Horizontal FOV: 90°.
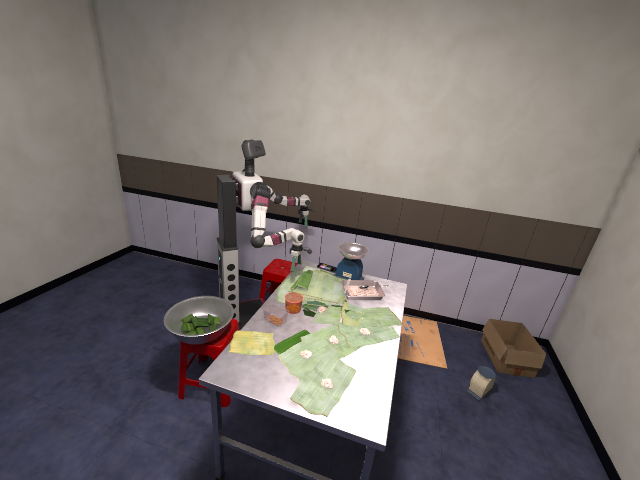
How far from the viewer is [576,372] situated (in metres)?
2.310

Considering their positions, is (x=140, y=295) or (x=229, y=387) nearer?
(x=229, y=387)

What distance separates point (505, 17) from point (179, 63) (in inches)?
100.29

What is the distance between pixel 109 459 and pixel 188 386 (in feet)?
1.758

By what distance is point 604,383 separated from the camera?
6.588 feet

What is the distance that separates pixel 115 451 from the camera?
1712 mm

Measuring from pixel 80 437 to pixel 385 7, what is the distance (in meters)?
3.296

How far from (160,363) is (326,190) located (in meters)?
1.877

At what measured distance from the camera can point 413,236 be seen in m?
2.780

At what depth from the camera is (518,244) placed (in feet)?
8.425

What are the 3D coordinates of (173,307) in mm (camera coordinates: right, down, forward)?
(-911, 420, 1979)

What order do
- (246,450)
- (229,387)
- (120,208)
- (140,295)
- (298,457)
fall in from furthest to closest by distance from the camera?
(120,208) > (140,295) > (298,457) > (246,450) > (229,387)

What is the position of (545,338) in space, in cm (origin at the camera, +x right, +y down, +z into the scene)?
(197.8, 86.4, 279.1)

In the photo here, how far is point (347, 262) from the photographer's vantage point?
6.910 ft

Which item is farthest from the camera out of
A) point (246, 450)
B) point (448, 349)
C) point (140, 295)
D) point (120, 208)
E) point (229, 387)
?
point (120, 208)

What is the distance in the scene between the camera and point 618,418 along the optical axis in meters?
1.839

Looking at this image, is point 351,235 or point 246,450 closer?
point 246,450

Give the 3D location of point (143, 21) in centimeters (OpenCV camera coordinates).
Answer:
(-152.0, -188.2, 274.1)

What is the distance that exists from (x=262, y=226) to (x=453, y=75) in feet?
5.714

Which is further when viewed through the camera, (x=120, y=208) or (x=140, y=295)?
(x=120, y=208)

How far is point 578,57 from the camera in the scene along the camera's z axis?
6.742 ft

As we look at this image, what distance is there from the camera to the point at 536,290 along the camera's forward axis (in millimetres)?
2662

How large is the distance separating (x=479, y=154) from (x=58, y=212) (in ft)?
11.928
